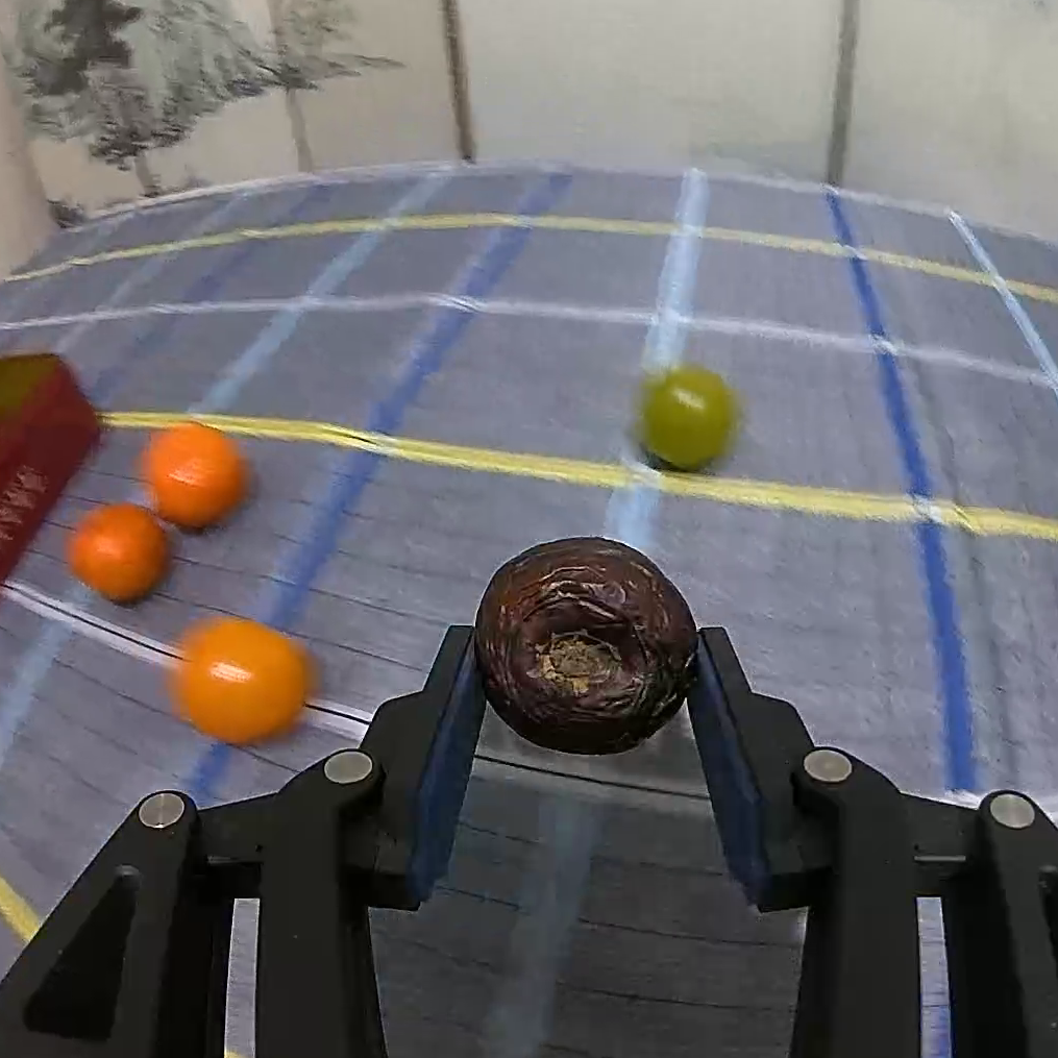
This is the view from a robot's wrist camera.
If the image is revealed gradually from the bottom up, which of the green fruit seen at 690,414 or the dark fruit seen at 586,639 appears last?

the green fruit

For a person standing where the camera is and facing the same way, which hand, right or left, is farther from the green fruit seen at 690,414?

left

